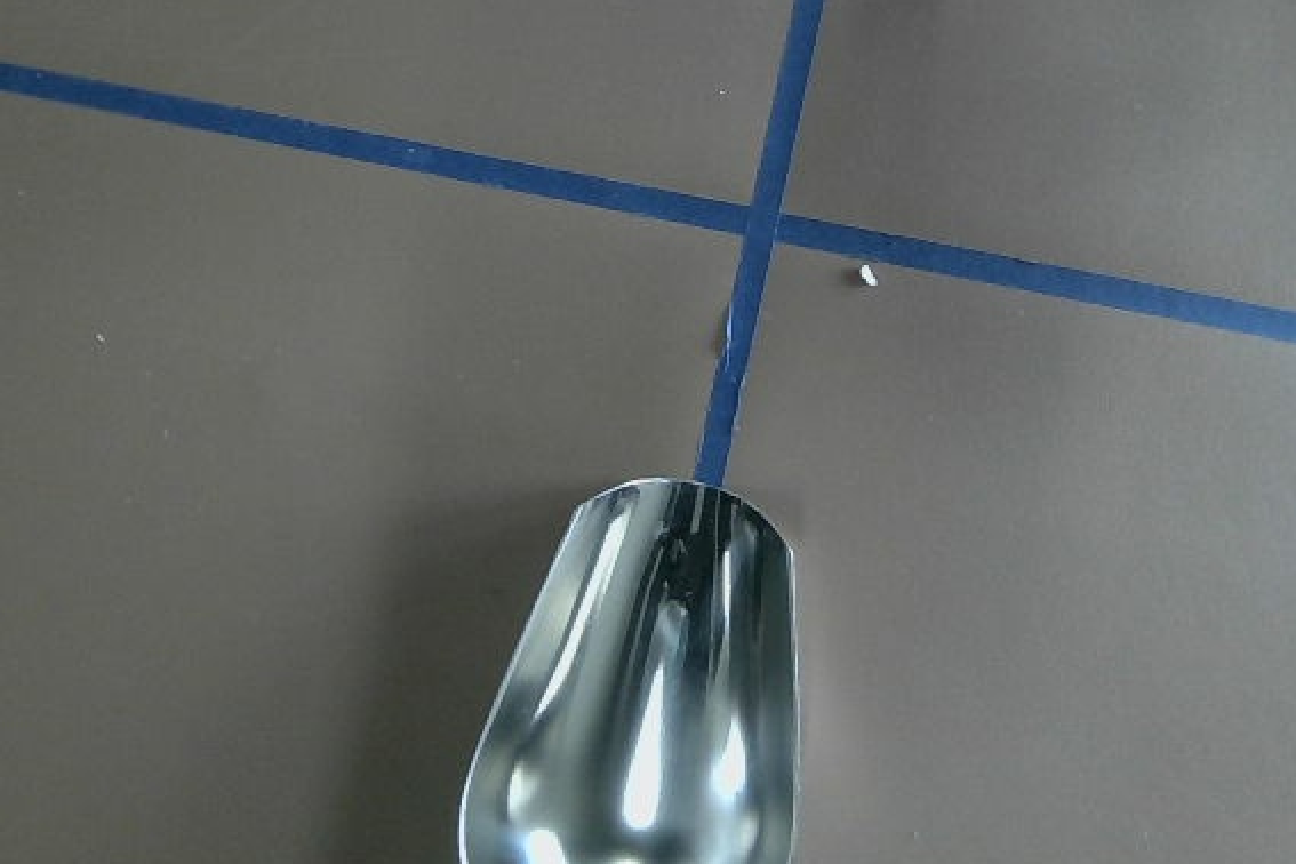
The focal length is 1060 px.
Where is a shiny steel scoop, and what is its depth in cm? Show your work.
Pixel: (632, 778)
Edge pixels: (499, 692), (796, 692)
Size in pixels = 796 − 499 = 297 px
True size ≈ 9.1 cm
Depth = focal length × true size ÷ size in pixels = 1060 × 9.1 ÷ 297 = 32.5 cm
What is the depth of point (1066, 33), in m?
0.356
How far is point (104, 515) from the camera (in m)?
0.360
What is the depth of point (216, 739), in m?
0.354
